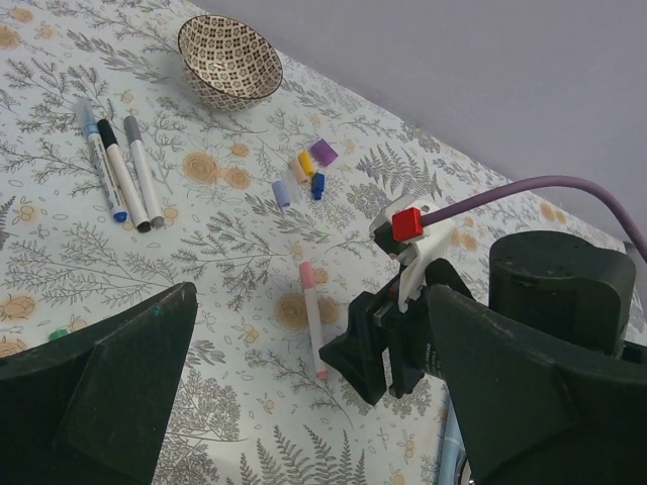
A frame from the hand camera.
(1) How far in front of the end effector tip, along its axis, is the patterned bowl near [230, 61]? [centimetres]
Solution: 39.4 centimetres
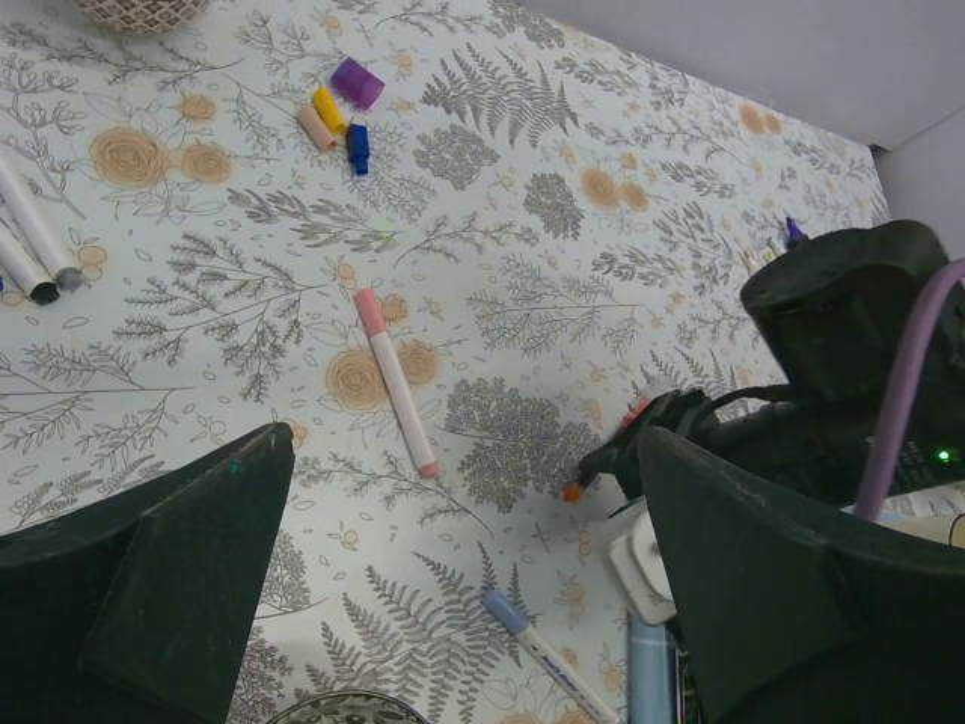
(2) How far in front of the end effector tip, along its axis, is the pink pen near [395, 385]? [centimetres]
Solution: 14.3 centimetres
